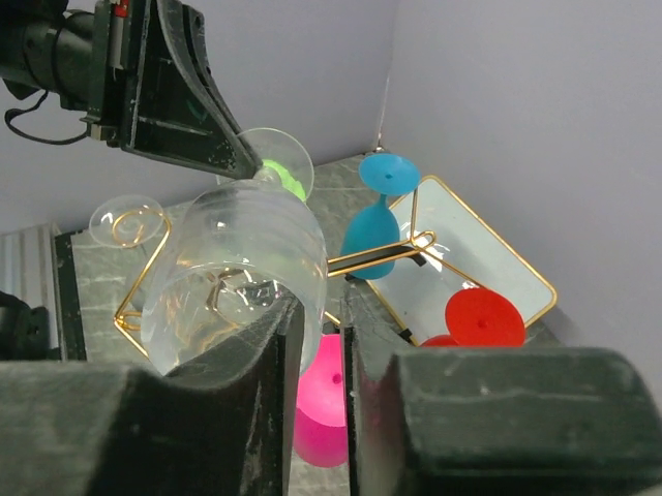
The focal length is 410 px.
What's the range from the camera to the surface at [369, 179]?
(A) 23.2 cm
(B) 48.4 cm
(C) 211.1 cm
(D) 101.1 cm

(B) 48.4 cm

Which one is more distant from the lens: the surface at [392, 185] or the surface at [318, 191]?
(A) the surface at [318, 191]
(B) the surface at [392, 185]

(A) the surface at [318, 191]

Checking: how far is the surface at [248, 107] from my camera right now?
(A) 78.1 cm
(B) 275.3 cm
(C) 180.9 cm
(D) 118.8 cm

(A) 78.1 cm

Would you say the surface at [96, 132] is behind the surface at [484, 115], depth-wise, from the camera's view?
(A) No
(B) Yes

(A) No

What distance separates the surface at [502, 328] from the camera?
(A) 76.9 cm
(B) 37.5 cm

(B) 37.5 cm

